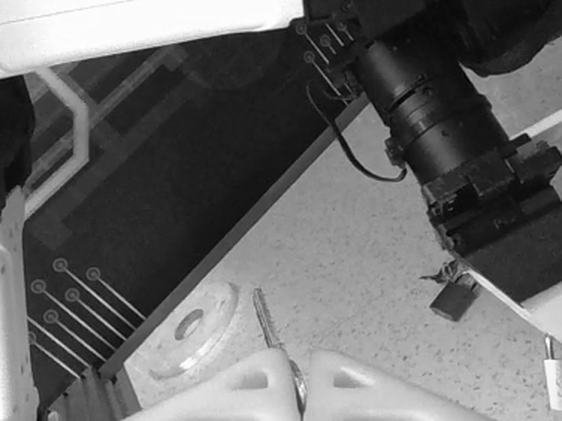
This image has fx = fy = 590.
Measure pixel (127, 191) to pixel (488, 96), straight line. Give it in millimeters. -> I get 466 mm.
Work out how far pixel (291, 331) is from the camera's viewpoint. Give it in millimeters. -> Roughly 541 mm from the viewpoint.
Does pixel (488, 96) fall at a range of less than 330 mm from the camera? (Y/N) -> N
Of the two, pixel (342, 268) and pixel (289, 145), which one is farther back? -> Pixel (289, 145), I'd say.
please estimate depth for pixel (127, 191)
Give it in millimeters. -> I'd estimate 780 mm.
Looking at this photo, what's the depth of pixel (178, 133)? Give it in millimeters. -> 794 mm, roughly.
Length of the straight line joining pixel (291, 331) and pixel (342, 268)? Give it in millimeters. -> Roughly 76 mm.
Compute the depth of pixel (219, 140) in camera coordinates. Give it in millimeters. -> Depth: 819 mm.
